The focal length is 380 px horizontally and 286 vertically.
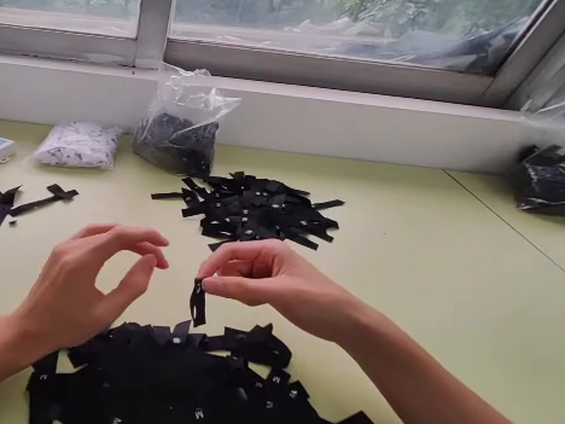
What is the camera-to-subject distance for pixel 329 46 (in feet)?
2.727

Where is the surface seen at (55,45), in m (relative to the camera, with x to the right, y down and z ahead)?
(-0.402, -0.389, 0.547)

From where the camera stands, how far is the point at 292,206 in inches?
21.73

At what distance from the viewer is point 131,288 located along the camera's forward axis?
285 millimetres

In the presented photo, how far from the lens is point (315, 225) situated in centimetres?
55.4

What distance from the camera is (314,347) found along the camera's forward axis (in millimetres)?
404

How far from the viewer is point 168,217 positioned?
0.487 metres

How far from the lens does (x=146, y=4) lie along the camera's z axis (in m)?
0.492

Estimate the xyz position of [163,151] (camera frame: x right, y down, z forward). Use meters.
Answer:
(-0.162, -0.106, 0.508)

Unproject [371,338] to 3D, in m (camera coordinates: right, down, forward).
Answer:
(0.058, 0.117, 0.348)

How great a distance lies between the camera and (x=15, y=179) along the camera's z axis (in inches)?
17.62

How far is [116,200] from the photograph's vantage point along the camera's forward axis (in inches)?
19.14
